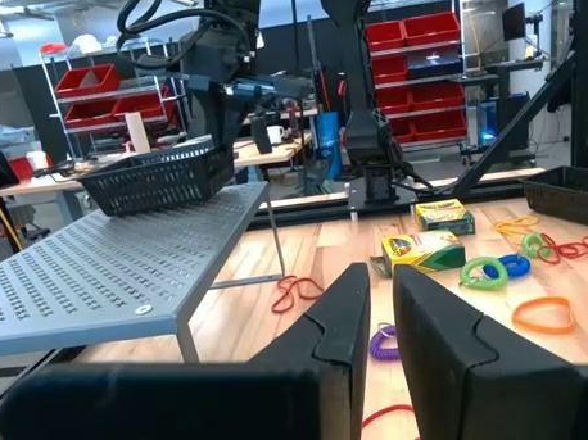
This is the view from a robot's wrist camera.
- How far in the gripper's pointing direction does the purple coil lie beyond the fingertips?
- 22.5 cm
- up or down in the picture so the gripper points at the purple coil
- Down
